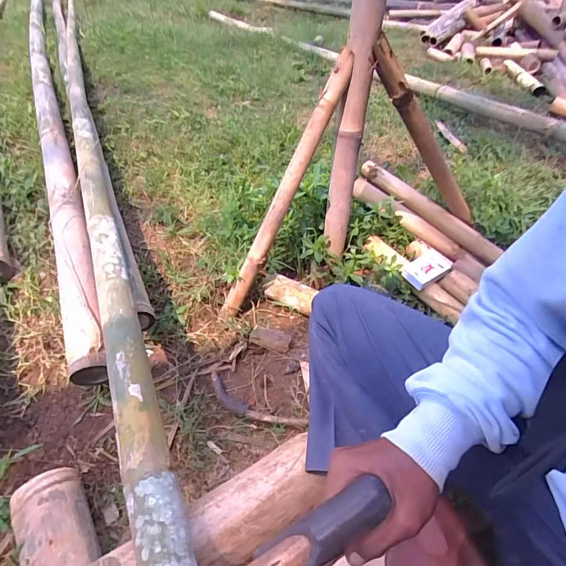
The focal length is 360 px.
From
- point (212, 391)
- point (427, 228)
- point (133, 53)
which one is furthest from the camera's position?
point (133, 53)

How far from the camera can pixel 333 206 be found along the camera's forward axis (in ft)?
2.723

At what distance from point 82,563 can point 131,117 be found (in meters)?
1.380

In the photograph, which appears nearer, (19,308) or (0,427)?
(0,427)

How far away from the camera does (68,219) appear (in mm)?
862

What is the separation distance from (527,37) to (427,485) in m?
2.409

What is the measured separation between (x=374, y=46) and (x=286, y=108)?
33.94 inches

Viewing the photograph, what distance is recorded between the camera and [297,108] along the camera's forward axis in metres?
1.441

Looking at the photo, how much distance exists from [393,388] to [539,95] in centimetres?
180.4

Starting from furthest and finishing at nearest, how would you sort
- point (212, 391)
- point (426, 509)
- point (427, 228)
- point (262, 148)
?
point (262, 148) → point (427, 228) → point (212, 391) → point (426, 509)

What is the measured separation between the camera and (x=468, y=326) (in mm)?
385

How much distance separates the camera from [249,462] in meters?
0.631

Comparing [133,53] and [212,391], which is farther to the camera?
[133,53]

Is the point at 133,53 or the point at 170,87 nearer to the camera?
the point at 170,87

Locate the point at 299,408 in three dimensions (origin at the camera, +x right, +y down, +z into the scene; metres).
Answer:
(0.033, 0.247, 0.705)

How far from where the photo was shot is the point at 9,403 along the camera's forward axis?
0.660m

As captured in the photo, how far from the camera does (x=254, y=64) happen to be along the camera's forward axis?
1.775 meters

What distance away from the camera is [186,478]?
60.6 cm

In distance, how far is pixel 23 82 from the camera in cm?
164.2

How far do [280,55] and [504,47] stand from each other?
1175 mm

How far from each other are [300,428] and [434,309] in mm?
423

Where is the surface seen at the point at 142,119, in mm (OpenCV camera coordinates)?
(-533, -620, 1351)

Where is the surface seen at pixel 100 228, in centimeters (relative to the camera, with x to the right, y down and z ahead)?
(-37.6, -11.2, 73.2)
